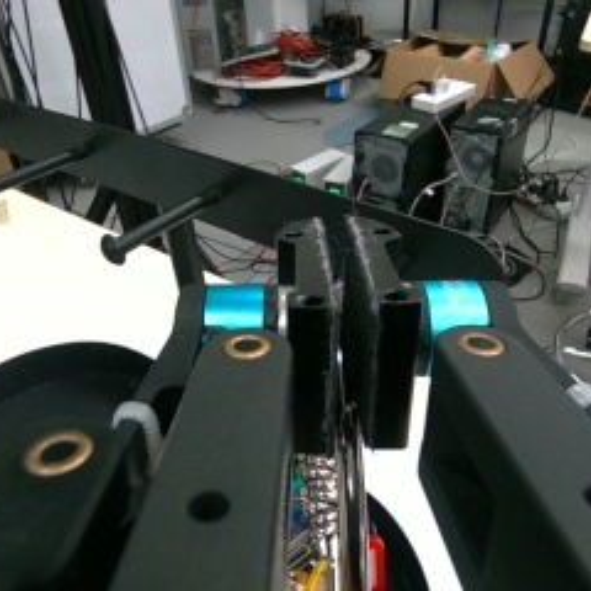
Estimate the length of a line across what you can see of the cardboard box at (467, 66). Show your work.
Real size ≈ 70.6 cm
Edge pixels: (385, 66), (547, 66)
Apparent size = 547 − 385 = 162 px
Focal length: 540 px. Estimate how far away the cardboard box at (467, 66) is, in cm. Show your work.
Distance = focal length × real size / apparent size = 540 × 70.6 / 162 = 235.3 cm
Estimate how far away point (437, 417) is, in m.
0.078
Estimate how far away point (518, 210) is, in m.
1.791
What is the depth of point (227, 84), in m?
2.684
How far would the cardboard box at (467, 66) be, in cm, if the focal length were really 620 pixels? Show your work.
Distance = focal length × real size / apparent size = 620 × 70.6 / 162 = 270.2 cm
